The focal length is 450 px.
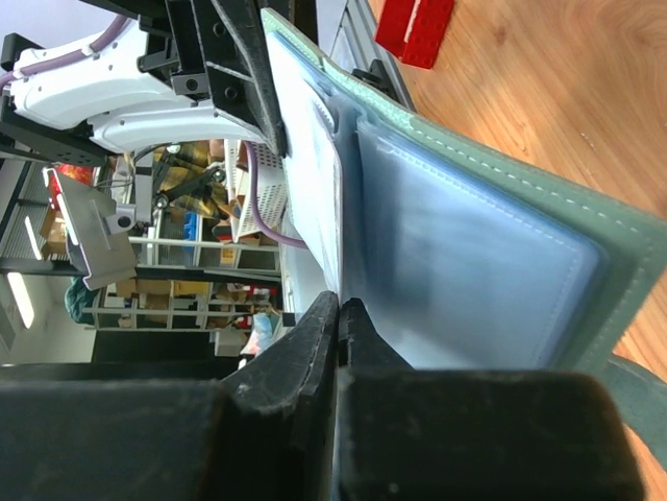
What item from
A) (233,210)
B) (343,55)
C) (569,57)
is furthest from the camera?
(233,210)

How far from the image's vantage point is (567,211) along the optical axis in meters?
0.084

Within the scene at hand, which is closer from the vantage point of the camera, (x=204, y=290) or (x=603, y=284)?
(x=603, y=284)

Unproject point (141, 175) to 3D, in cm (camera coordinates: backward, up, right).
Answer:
(-87.4, 14.3, -36.6)

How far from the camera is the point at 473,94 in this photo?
1.189 feet

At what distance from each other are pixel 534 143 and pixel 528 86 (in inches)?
1.67

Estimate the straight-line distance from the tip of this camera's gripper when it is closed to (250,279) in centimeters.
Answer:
417.9

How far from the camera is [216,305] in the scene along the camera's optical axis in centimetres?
523.9

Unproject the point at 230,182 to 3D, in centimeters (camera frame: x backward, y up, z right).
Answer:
(-112.4, 16.9, -25.3)

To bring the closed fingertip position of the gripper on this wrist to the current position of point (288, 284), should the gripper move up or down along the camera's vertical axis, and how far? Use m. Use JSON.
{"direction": "down", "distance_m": 0.055}

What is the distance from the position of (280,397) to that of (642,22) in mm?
268

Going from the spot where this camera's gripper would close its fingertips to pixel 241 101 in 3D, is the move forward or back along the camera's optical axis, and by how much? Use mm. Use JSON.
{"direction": "forward", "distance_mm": 77}

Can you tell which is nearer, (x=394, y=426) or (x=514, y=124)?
(x=394, y=426)

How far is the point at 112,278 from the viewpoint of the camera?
82.2cm

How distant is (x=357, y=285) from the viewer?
0.147 meters

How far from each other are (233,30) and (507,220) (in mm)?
148

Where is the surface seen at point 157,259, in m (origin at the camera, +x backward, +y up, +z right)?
(-4.417, -0.085, -1.690)

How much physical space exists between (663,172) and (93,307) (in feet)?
18.313

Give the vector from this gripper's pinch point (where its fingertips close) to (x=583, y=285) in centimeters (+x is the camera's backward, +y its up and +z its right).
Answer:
(6.6, 1.0, 4.5)

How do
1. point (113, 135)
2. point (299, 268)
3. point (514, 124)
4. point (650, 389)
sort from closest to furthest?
point (650, 389) < point (514, 124) < point (113, 135) < point (299, 268)

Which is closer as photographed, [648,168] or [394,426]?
[394,426]

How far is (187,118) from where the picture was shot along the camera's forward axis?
47.0 cm

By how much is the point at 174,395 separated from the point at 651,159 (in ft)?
0.831

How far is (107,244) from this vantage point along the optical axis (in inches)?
34.19

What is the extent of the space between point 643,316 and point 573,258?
17.0 cm

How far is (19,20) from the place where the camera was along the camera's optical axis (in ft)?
2.205

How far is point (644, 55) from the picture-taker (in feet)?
0.718
